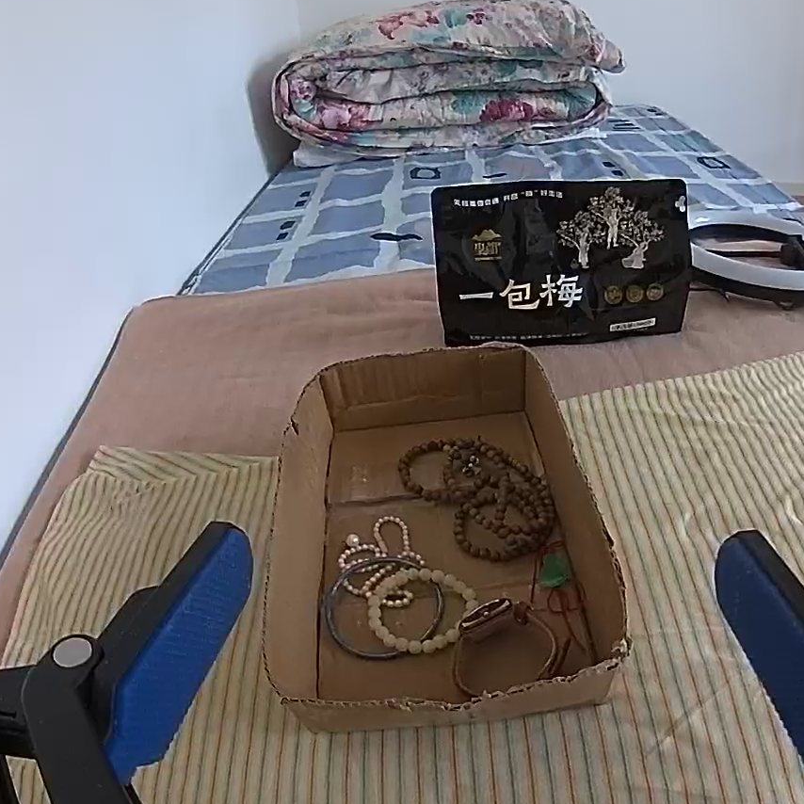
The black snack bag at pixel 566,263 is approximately 0.150 meters in width.
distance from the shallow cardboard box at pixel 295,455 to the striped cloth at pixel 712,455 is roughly 0.301 meters
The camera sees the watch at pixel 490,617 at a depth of 0.287 meters.
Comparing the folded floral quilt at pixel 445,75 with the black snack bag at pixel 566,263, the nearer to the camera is the black snack bag.
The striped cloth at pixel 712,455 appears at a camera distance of 0.410 meters.
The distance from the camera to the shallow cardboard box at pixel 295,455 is 0.369 meters.
